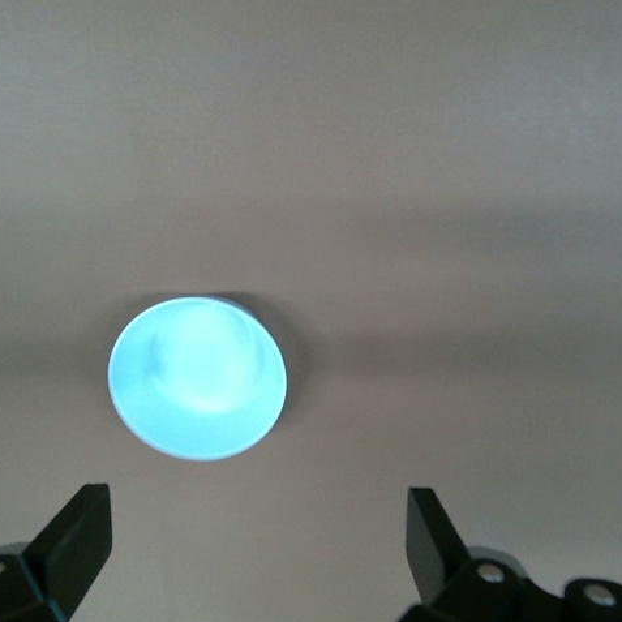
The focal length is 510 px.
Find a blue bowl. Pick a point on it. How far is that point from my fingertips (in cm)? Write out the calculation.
Where the fingertips would meet: pixel (263, 498), depth ≈ 16.4 cm
Blue bowl: pixel (196, 368), depth ≈ 38.2 cm
Ahead = object depth - fingertip depth = 38.2 - 16.4 = 21.8 cm
Right of the fingertips ≈ -6.5 cm
Down from the fingertips ≈ -1.9 cm
Total distance = √(ahead² + right² + down²) = √(21.8² + (-6.5)² + (-1.9)²) = 22.8 cm
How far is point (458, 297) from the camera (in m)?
0.36
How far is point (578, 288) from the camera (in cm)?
36.2
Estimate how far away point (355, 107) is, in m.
0.32
